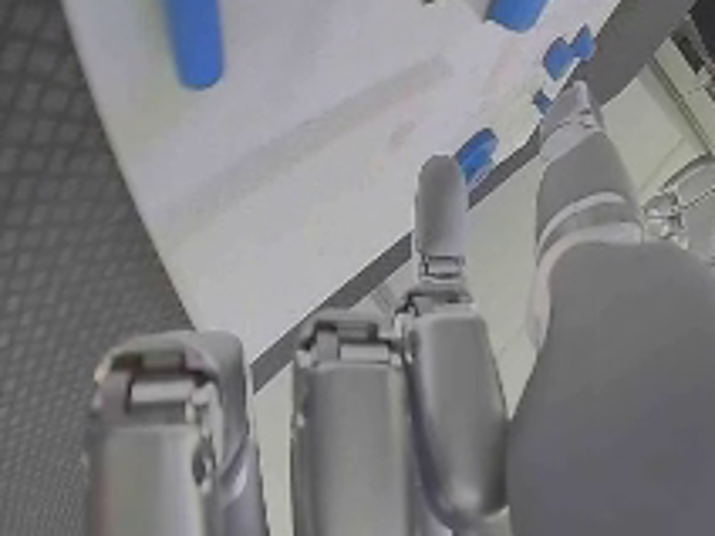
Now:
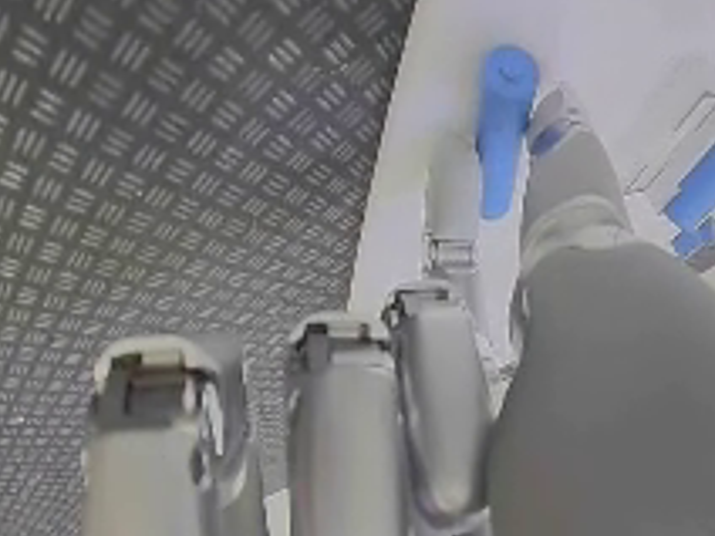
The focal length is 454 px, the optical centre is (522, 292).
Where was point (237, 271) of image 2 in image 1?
[2, 226]
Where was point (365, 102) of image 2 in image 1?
out of view
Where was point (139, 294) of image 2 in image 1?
out of view
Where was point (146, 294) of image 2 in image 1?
out of view
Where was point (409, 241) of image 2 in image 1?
[170, 124]
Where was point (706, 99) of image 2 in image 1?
out of view
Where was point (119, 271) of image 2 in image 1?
out of view
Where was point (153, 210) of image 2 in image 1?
out of view
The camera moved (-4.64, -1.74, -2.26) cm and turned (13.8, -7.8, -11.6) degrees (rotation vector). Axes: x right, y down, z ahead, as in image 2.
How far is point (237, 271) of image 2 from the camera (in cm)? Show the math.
In image 1: (2, 226)
Lens distortion: too large to triangulate
Depth by eye ≈ 12.7 cm
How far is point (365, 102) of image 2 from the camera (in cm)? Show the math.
In image 1: out of view, so can't triangulate
Depth by eye ≈ 10.7 cm
